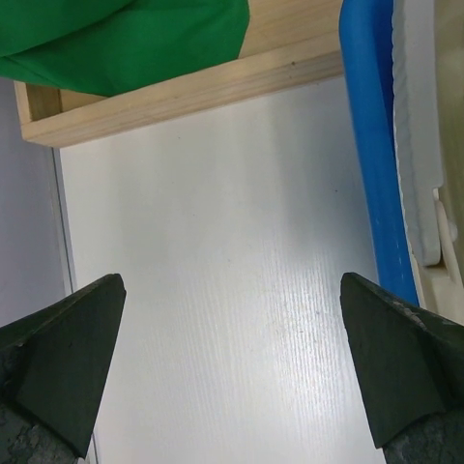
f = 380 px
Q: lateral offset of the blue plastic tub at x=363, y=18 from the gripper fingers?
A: 74 millimetres right
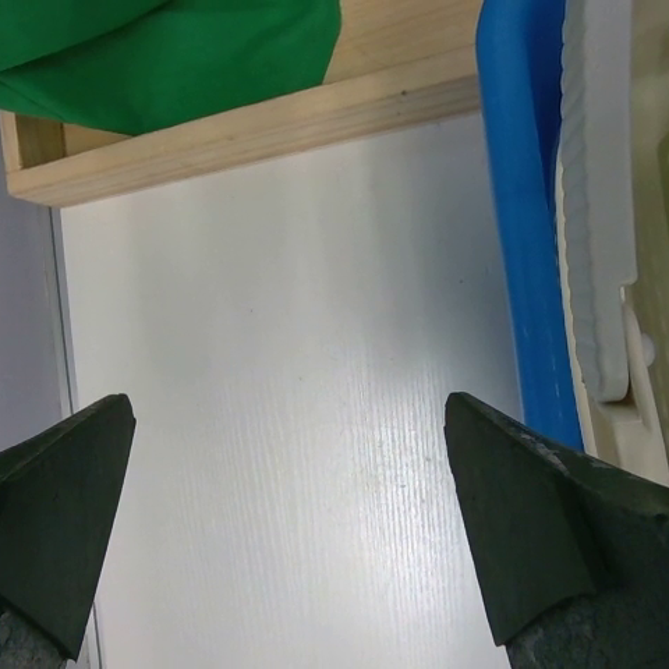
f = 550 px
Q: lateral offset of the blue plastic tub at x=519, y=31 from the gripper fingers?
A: 87 millimetres right
